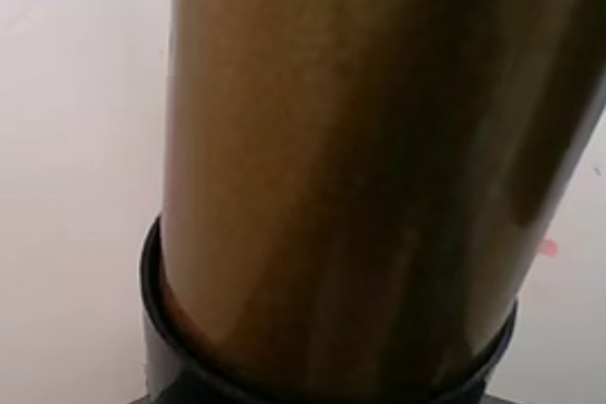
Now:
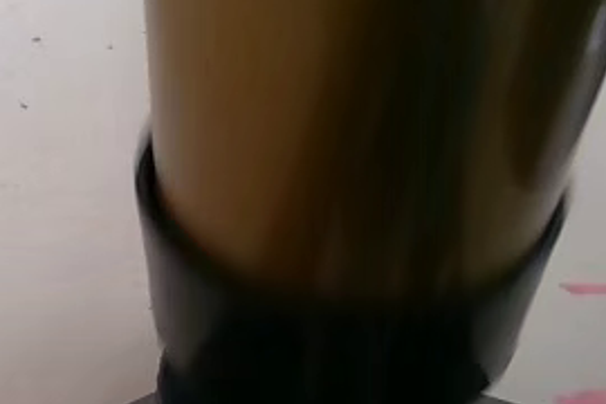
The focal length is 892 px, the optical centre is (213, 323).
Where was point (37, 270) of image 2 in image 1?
out of view
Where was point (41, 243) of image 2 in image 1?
out of view
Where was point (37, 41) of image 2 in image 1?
out of view
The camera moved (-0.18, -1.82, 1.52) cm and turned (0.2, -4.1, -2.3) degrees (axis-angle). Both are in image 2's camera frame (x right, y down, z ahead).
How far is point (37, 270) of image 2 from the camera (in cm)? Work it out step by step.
Match in image 1: out of view, so can't triangulate
Estimated depth: about 12.3 cm
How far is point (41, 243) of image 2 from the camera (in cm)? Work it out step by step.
Match in image 1: out of view, so can't triangulate
Estimated depth: about 12.6 cm
